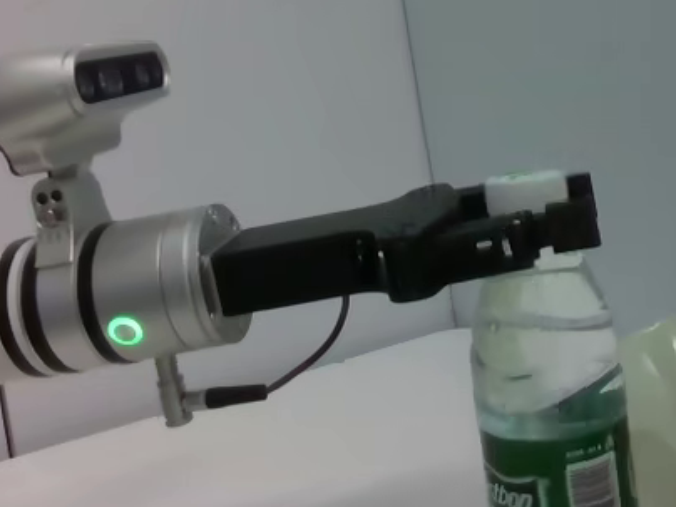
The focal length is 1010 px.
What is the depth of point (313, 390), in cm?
79.6
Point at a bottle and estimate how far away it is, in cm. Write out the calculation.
Position in the image: (551, 399)
Opposite edges: (476, 399), (622, 384)
Span in the image = sqrt((622 - 476)^2 + (399 - 384)^2) = 147 px
Real span: about 5.7 cm
Depth = focal length * real span / span in the image = 1010 * 5.7 / 147 = 39.2 cm
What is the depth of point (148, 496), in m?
0.615
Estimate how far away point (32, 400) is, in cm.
75.6
